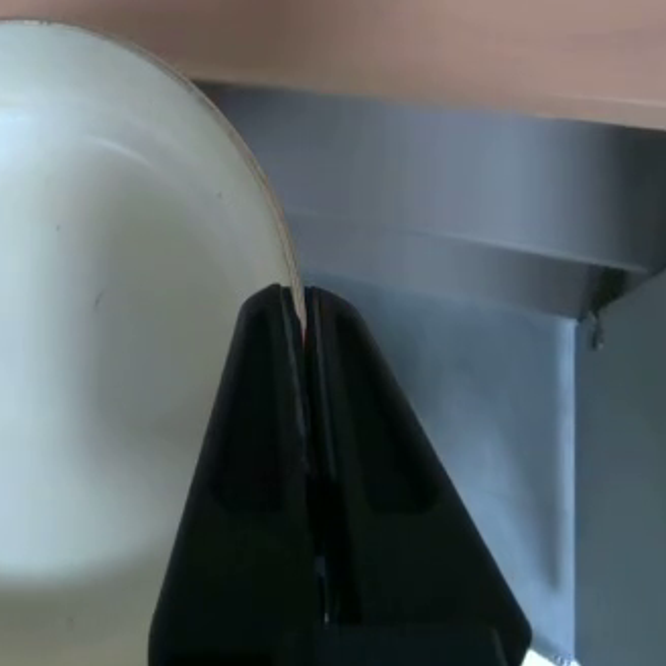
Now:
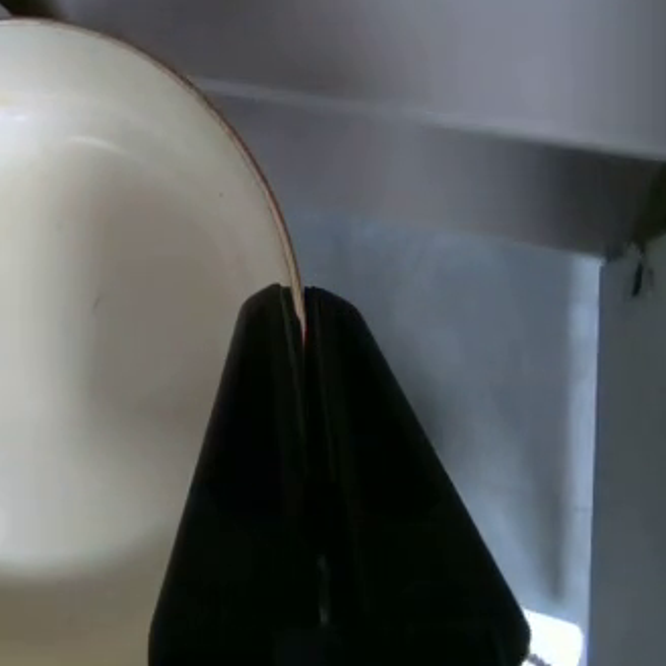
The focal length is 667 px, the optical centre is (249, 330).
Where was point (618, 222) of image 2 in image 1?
[582, 292]
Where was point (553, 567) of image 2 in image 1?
[550, 561]
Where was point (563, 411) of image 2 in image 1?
[551, 436]
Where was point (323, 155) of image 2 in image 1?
[360, 242]
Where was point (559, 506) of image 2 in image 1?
[551, 512]
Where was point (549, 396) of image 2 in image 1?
[539, 425]
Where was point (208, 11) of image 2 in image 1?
[291, 169]
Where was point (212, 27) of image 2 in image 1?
[294, 179]
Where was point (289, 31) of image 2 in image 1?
[345, 183]
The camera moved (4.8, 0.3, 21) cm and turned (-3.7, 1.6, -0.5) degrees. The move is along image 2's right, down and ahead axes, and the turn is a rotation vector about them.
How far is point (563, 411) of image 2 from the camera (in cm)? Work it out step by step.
In image 1: (551, 436)
Lens distortion: small
Corrected for the turn = (551, 436) rotated by (3.7, -1.6, 0.5) degrees = (526, 394)
Parallax in x = 526 - 563 = -37 px
Pixels from centre = 526 - 249 = 277 px
Depth = (focal length * move right - pixels from centre * move ahead) / parallax = (667 * 4.8 - 277 * 21) / (-37) = (3201.6 - 5817) / (-37) = -2615.4 / (-37) = 70.7 cm
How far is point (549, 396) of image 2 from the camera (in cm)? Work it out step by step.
In image 1: (539, 425)
Lens distortion: small
Corrected for the turn = (539, 425) rotated by (3.7, -1.6, 0.5) degrees = (515, 383)
Parallax in x = 515 - 549 = -34 px
Pixels from centre = 515 - 249 = 266 px
Depth = (focal length * move right - pixels from centre * move ahead) / parallax = (667 * 4.8 - 266 * 21) / (-34) = (3201.6 - 5586) / (-34) = -2384.4 / (-34) = 70.1 cm
